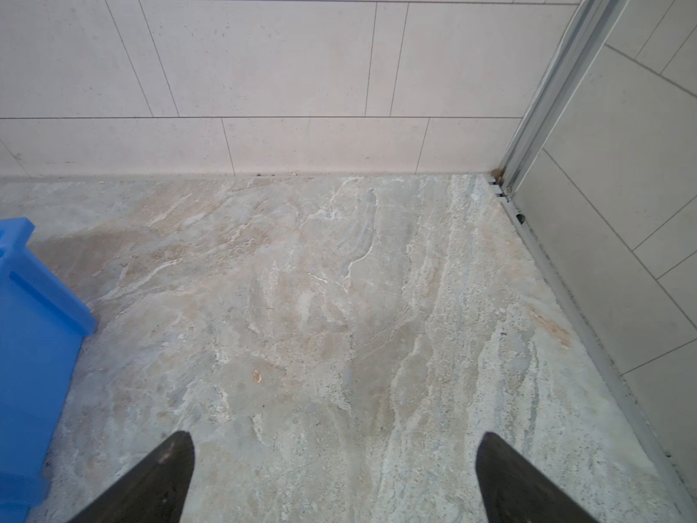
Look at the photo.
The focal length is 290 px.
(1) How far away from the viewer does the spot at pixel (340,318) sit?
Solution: 12.4 inches
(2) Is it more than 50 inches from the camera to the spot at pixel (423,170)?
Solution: nope
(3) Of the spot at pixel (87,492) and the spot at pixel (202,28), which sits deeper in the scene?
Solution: the spot at pixel (202,28)
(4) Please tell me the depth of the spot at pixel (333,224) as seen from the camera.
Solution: 15.9 inches
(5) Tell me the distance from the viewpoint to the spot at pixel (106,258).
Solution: 13.6 inches
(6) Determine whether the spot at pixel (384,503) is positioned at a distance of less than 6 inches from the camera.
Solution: nope
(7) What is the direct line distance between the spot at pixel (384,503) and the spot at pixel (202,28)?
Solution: 19.5 inches
